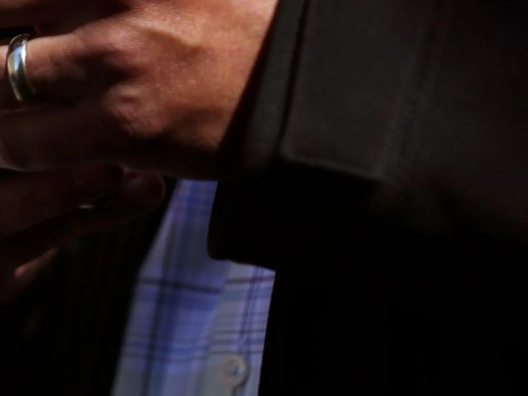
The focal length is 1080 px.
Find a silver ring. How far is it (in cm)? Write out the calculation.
Pixel: (19, 70)
Edges: (16, 37), (23, 104)
Size in pixels = √((23 − 16)² + (104 − 37)²) = 67 px
Physical size ≈ 2.0 cm
Distance from the camera = focal length × physical size / size in pixels = 1080 × 2.0 / 67 = 32.2 cm
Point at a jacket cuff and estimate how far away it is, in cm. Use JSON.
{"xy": [330, 96], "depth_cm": 30.4}
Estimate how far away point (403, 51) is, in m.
0.305
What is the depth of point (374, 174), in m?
0.301
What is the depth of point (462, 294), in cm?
31.3
